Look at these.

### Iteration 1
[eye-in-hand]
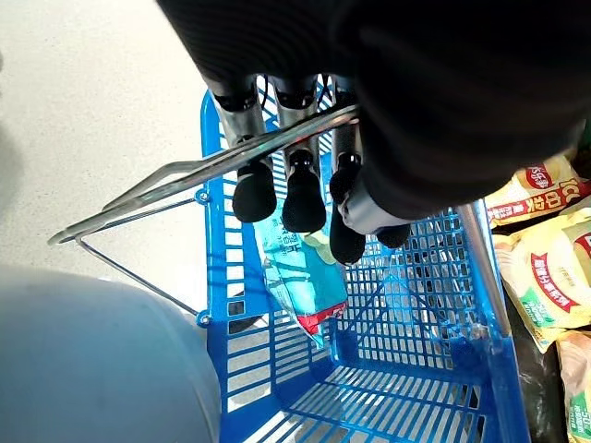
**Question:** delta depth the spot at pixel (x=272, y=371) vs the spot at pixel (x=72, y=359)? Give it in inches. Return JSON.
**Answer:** {"answer_in": 8.1}


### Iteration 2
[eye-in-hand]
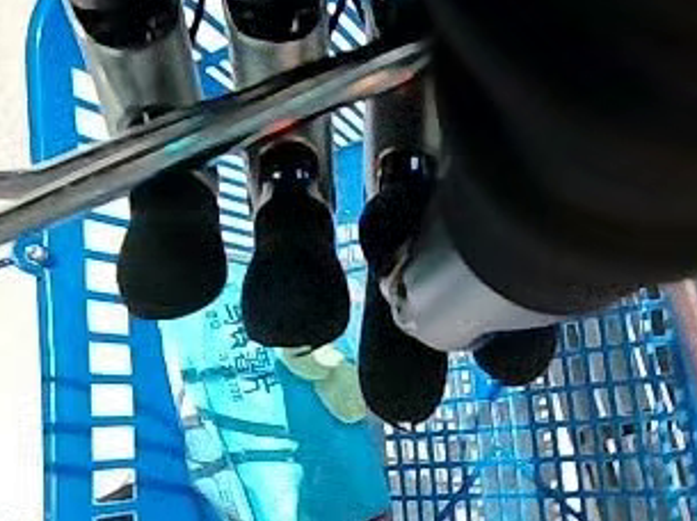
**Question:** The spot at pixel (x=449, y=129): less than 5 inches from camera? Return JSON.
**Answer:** {"answer": true}

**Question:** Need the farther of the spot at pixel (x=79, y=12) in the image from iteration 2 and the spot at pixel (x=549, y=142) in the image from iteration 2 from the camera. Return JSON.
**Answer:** {"answer": "spot at pixel (x=79, y=12) in the image from iteration 2"}

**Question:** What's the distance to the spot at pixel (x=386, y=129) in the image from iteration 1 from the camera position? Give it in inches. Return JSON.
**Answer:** {"answer_in": 2.5}

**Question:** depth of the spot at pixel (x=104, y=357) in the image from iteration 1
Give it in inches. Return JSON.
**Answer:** {"answer_in": 6.3}

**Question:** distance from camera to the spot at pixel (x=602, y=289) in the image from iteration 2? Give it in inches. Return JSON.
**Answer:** {"answer_in": 3.2}

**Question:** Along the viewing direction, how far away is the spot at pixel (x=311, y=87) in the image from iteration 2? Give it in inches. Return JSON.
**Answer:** {"answer_in": 3.8}

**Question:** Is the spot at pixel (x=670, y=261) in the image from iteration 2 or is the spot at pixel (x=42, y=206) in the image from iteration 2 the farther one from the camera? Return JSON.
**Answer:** {"answer": "spot at pixel (x=42, y=206) in the image from iteration 2"}

